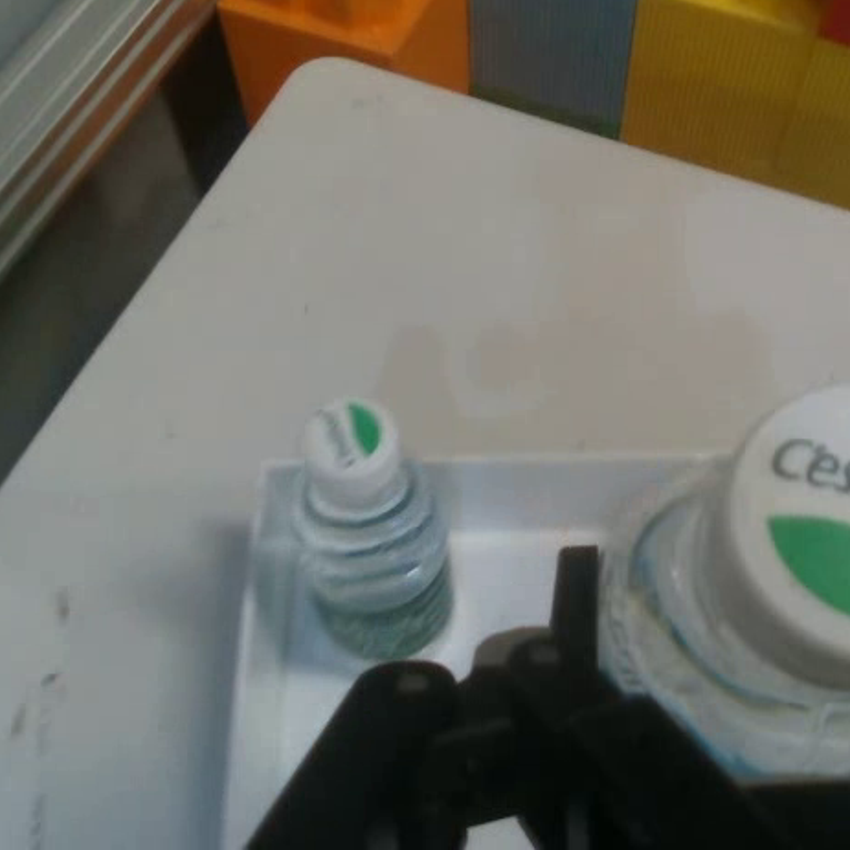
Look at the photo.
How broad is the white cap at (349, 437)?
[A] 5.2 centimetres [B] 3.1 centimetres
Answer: B
